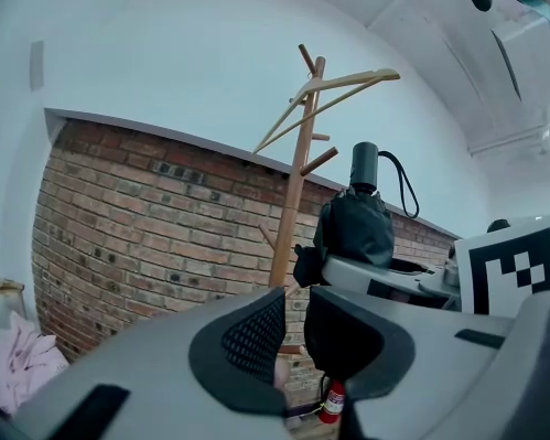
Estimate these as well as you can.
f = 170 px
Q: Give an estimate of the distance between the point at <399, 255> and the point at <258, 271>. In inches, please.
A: 38.5 inches or so.
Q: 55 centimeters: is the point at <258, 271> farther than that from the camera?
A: yes
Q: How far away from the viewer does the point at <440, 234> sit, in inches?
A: Depth: 46.5 inches.
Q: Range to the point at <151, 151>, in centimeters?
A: 60.3 centimeters.
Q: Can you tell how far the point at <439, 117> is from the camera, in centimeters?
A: Roughly 109.9 centimeters from the viewpoint.
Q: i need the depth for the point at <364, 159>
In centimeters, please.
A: Looks like 17.3 centimeters.
